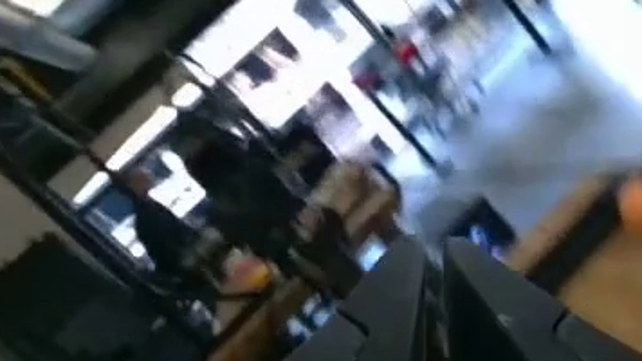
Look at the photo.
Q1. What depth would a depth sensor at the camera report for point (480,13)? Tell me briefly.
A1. 15.7 feet.

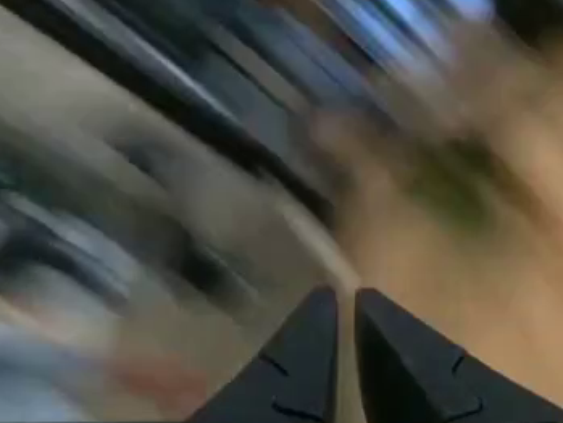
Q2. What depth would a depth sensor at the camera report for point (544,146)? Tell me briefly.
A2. 1.7 feet.

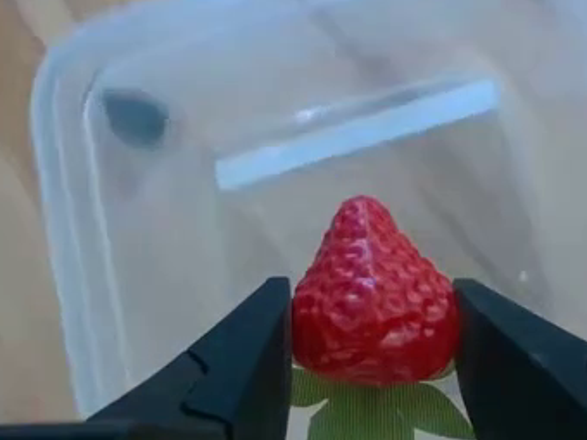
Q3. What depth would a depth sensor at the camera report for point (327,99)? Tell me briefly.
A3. 0.7 feet.

